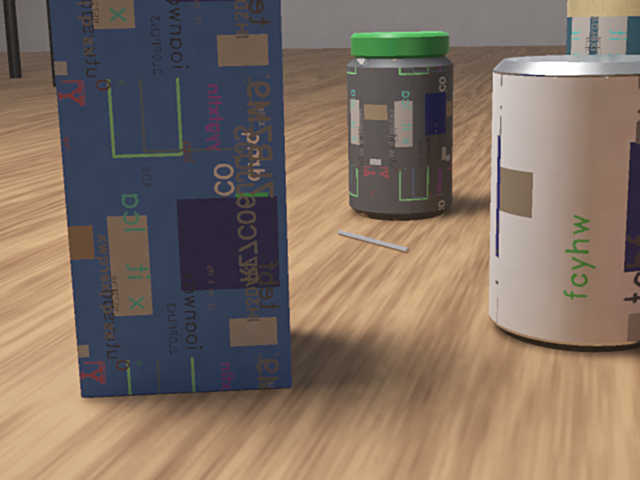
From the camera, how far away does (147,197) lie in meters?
0.329

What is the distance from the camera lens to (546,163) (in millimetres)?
366

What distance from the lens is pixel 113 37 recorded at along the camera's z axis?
0.317 meters

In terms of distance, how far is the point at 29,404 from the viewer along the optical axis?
13.35 inches

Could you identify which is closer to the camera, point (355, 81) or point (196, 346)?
point (196, 346)

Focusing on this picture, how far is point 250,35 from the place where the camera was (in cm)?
32.0

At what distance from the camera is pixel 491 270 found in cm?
40.4

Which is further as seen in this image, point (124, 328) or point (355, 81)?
point (355, 81)

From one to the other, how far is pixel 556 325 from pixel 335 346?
86 mm

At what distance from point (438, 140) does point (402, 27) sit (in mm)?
3309

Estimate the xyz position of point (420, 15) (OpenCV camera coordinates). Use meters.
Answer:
(0.388, -0.867, 3.798)

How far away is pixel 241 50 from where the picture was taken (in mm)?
321

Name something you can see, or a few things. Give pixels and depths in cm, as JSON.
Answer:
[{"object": "jar", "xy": [400, 125], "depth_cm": 60.6}]

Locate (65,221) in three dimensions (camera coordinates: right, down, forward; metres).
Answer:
(-0.168, -0.012, 0.647)

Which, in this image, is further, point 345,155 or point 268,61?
point 345,155

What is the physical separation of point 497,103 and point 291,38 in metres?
3.651

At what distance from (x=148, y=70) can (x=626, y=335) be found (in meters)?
0.203

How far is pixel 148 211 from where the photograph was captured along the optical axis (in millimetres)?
330
